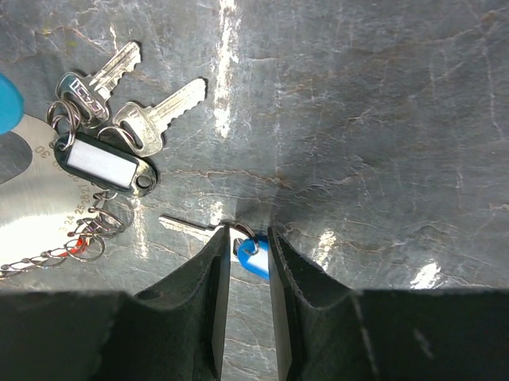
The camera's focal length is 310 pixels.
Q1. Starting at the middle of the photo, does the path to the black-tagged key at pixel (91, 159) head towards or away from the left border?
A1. Towards

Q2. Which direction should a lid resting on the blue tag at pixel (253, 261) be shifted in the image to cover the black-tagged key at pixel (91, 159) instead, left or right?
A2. Left

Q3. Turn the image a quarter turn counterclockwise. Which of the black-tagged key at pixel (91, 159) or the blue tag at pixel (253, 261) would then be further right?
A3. The blue tag

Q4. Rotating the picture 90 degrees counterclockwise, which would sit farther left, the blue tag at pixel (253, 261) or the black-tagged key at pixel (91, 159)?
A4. The black-tagged key

